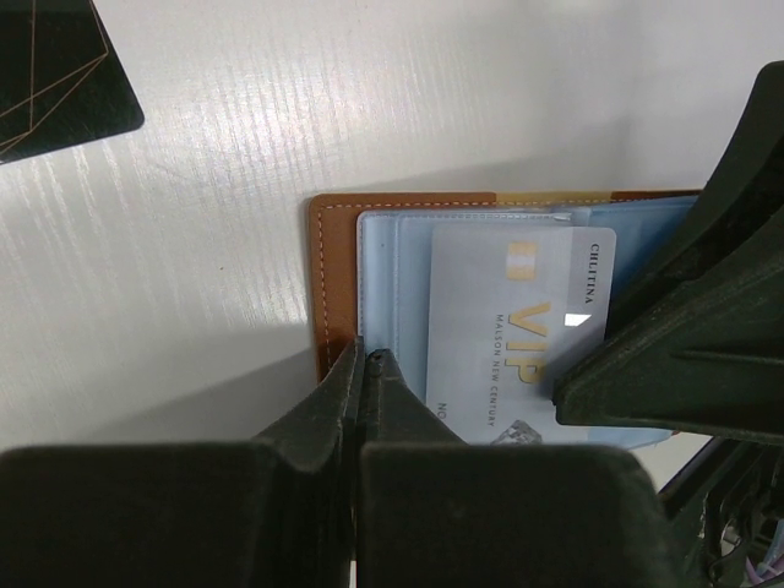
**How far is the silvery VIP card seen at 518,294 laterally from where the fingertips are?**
From here, 4.3 centimeters right.

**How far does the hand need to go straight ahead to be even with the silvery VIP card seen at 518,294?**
Something like 1.0 centimeters.

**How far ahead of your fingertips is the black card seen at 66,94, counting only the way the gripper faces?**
2.1 centimeters in the pointing direction.

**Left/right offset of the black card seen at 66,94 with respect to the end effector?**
6.6 centimeters left to line up with the black card seen at 66,94.

